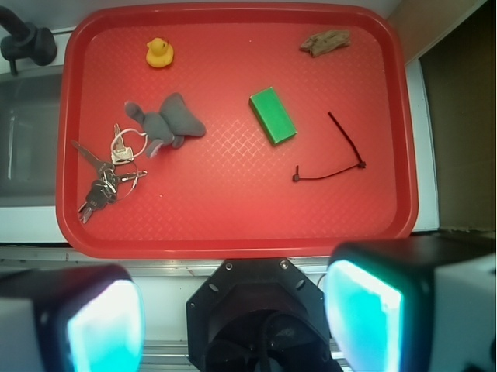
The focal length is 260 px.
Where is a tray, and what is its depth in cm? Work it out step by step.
Pixel: (233, 243)
Edge pixels: (60, 132), (411, 128)
Apparent span = sqrt((411 - 60)^2 + (132 - 128)^2) = 351 px
True span: about 40.3 cm
Distance from the camera = focal length * true span / apparent span = 260 * 40.3 / 351 = 29.9 cm
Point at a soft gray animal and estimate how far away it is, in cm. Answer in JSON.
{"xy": [165, 122], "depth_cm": 25.8}
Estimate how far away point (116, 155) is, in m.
0.287
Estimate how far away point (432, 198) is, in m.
0.301
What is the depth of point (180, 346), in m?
0.274
